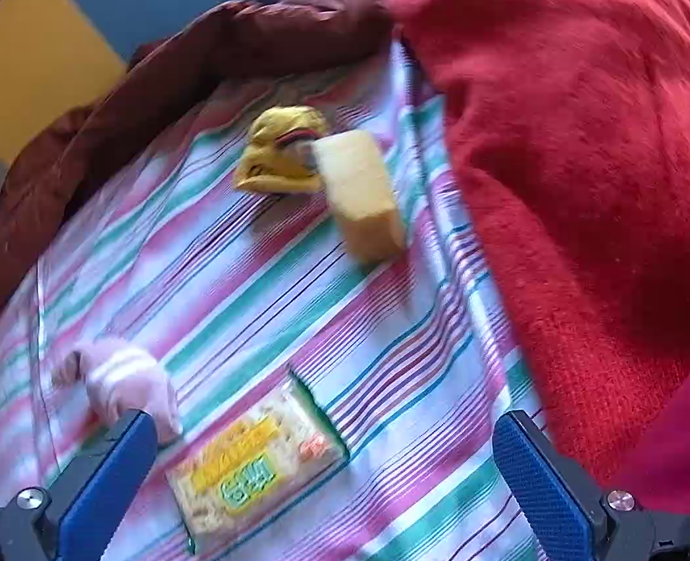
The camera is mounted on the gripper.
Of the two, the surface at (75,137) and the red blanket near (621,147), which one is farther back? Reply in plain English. The farther one is the surface at (75,137).
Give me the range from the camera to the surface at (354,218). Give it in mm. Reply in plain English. Estimated at 195 millimetres.
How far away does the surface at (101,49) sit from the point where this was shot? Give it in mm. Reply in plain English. I'd estimate 673 millimetres.
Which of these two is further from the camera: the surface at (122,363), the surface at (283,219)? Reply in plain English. the surface at (283,219)
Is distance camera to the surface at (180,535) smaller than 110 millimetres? Nope
